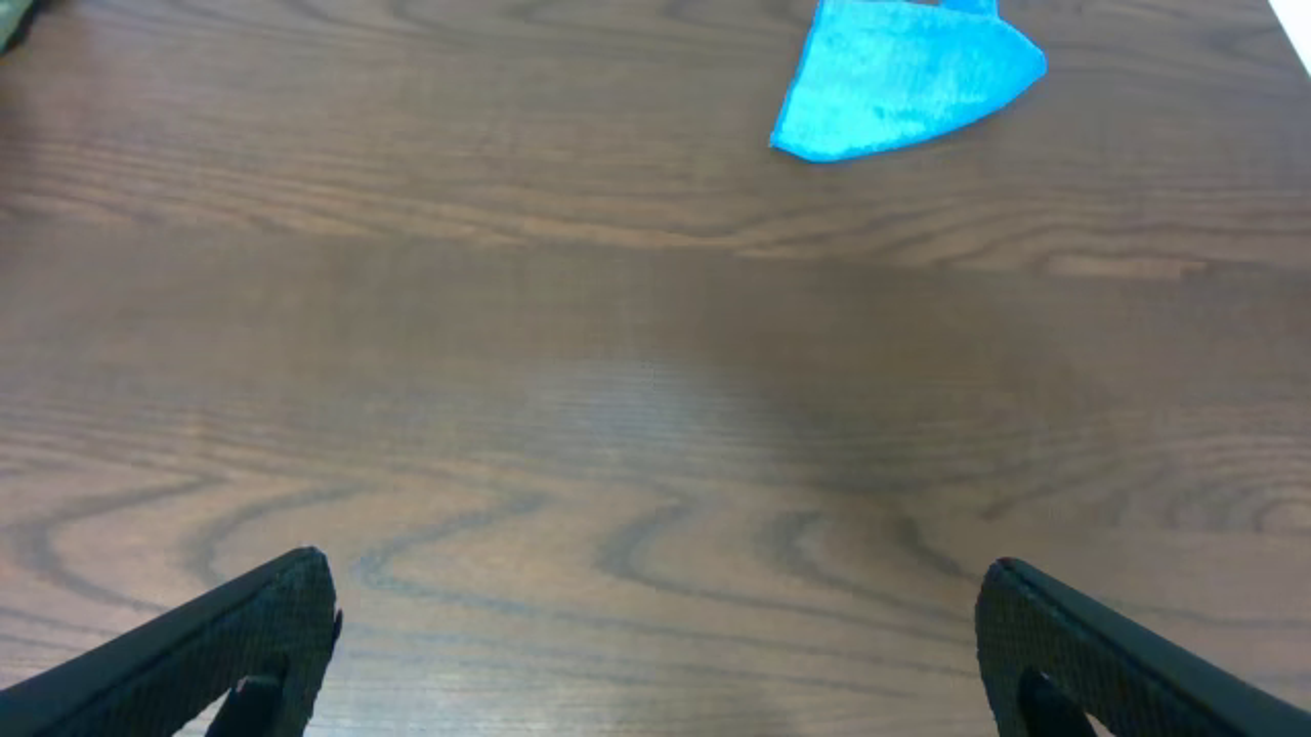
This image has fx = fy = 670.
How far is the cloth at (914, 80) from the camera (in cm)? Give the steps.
Actual size ≈ 18.2 cm
Edge pixels: (795, 80), (1035, 80)
Apparent size = 1035 - 795 = 240 px
Distance from the camera = focal length × actual size / apparent size = 670 × 18.2 / 240 = 50.8 cm
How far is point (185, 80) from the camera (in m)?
0.526
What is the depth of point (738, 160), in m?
0.506
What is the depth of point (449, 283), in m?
0.452
